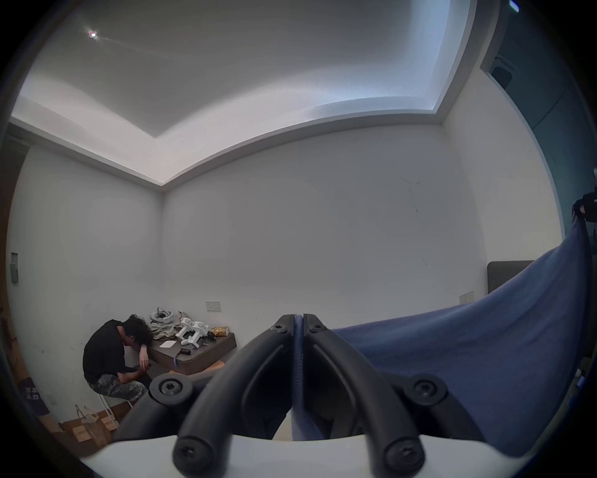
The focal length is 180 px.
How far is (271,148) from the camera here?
1476mm

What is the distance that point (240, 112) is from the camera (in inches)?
52.16

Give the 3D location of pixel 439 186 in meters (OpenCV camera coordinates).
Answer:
(1.160, -0.437, 1.108)

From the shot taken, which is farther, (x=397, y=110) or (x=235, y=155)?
(x=235, y=155)

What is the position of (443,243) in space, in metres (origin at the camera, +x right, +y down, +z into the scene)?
(1.114, 0.026, 1.064)

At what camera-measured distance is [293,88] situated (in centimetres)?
119.9

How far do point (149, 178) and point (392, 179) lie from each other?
2.475 meters

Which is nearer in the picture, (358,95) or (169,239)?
(358,95)

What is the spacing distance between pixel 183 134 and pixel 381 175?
192.1 cm

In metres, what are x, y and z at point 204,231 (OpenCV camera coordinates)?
(-0.899, -0.080, 1.538)

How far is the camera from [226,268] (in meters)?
1.439

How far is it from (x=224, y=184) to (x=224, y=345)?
1450mm

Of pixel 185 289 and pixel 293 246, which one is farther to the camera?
pixel 185 289

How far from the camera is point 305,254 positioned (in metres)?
1.299

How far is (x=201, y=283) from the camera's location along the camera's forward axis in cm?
149.2

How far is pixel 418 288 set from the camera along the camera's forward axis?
1079 millimetres

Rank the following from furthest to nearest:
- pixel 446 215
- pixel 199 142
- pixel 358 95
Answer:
pixel 199 142 → pixel 358 95 → pixel 446 215

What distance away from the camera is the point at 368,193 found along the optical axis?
1244mm

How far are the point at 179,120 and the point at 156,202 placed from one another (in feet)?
3.455

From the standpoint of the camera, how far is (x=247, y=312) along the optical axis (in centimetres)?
135.4

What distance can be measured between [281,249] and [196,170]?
124.1 centimetres

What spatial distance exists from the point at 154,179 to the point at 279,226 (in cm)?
168.8

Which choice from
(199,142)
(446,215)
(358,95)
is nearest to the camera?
(446,215)
